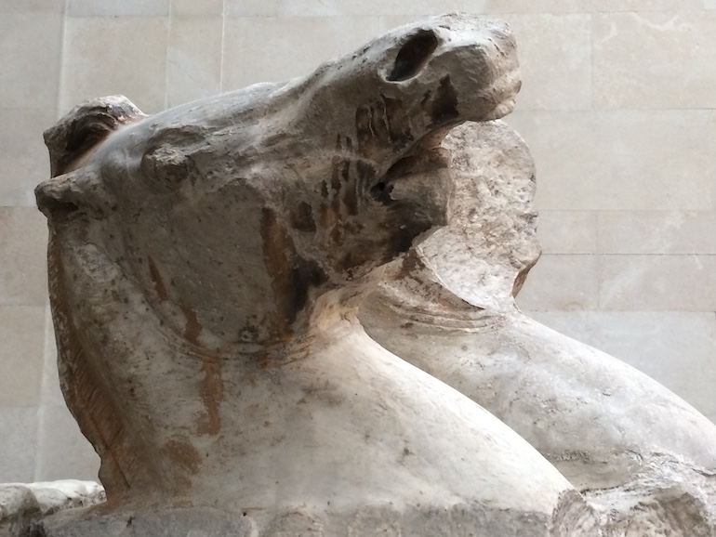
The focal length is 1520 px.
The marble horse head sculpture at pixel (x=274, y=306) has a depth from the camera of 7.2 feet.
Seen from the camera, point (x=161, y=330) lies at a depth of 7.5 feet.
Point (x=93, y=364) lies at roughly 7.8 feet from the camera.
